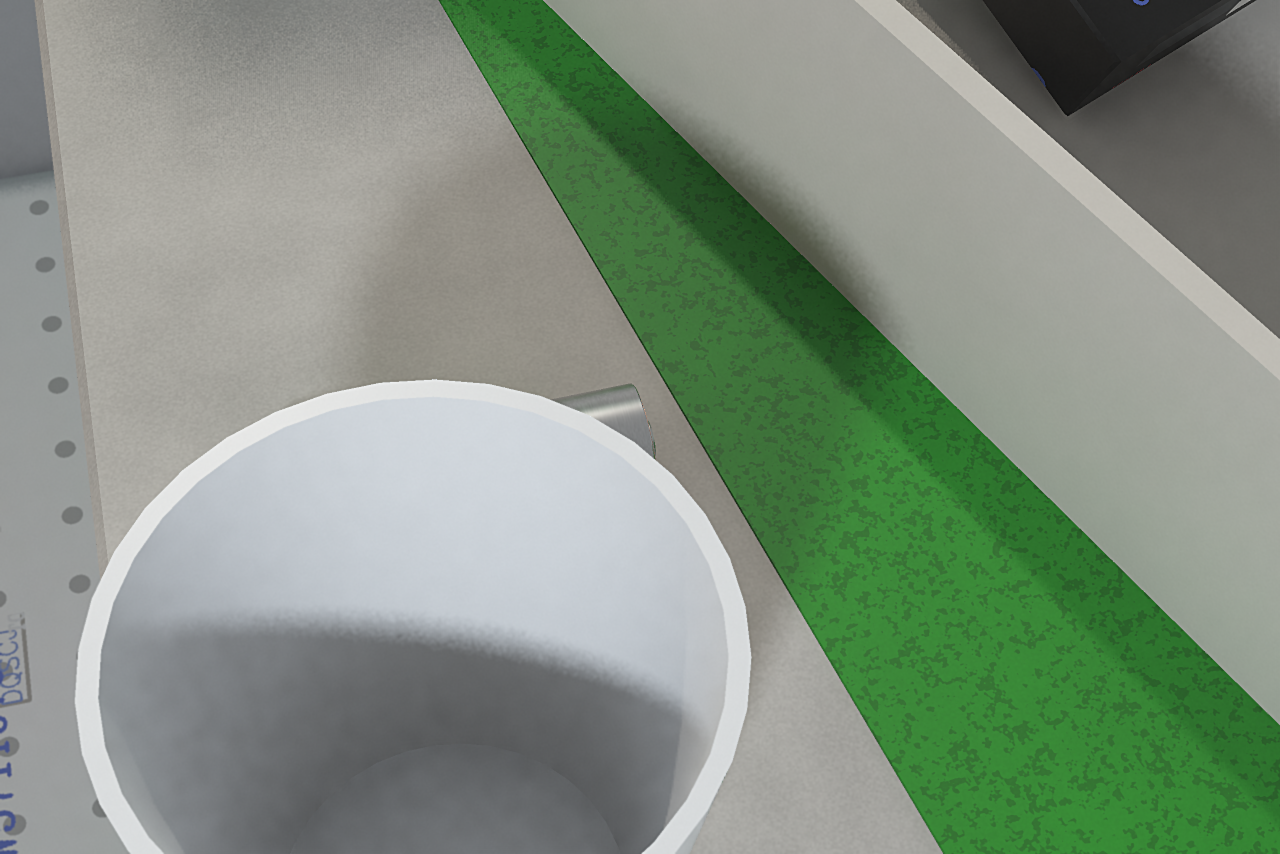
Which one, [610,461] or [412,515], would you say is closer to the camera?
[610,461]

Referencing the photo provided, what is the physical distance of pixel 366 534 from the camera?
355mm

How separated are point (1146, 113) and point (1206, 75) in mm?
17

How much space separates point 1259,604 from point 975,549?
55 mm

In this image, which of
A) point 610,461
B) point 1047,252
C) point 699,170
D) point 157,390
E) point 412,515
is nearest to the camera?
point 610,461

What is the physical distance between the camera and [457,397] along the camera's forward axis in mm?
336

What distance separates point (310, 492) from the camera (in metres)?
0.34

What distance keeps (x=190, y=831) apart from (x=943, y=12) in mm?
248

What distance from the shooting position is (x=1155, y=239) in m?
0.37

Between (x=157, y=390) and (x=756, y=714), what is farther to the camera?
(x=157, y=390)

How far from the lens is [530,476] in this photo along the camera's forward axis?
34.5cm

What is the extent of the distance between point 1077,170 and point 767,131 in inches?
3.37

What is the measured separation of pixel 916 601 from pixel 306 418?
0.13 m

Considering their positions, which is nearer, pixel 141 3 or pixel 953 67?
pixel 953 67

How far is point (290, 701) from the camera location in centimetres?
37.0

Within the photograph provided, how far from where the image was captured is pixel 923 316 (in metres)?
0.43

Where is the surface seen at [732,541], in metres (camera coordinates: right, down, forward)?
(0.017, 0.021, 0.424)

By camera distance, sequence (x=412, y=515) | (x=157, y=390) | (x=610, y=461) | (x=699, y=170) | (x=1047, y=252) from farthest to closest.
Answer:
(x=699, y=170), (x=157, y=390), (x=1047, y=252), (x=412, y=515), (x=610, y=461)

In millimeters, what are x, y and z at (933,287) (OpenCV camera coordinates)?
(53, -25, 424)

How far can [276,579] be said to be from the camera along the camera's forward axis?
0.35 meters

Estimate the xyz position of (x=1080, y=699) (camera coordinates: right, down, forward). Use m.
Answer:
(0.076, 0.047, 0.405)

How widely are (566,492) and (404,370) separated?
0.11 metres

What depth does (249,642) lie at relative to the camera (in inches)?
13.95
